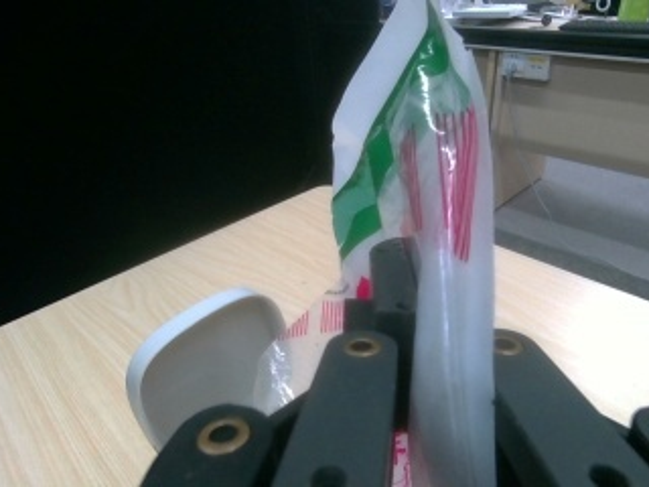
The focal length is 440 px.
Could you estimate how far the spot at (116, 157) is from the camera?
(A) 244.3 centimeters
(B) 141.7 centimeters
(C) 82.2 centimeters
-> (C)
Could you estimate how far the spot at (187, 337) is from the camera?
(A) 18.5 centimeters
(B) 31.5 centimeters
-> (A)
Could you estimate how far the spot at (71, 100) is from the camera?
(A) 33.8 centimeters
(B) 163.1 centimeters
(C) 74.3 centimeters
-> (C)
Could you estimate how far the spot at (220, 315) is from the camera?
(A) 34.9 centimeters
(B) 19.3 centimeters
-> (B)
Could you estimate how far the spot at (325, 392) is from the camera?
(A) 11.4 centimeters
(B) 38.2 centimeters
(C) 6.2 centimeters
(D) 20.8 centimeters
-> (C)
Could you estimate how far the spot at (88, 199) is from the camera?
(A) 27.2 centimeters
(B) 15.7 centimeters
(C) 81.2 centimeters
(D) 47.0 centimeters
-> (C)
